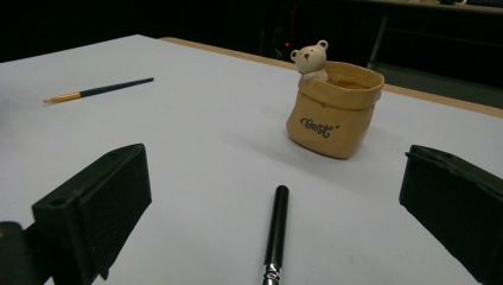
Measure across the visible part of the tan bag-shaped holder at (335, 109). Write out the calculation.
Real span ≈ 10.0 cm
Edges: (306, 147), (341, 61)
Apparent span = sqrt((341 - 306)^2 + (147 - 61)^2) = 93 px
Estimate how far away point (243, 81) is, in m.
0.432
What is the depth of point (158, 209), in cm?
20.4
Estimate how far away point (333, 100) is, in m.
0.227
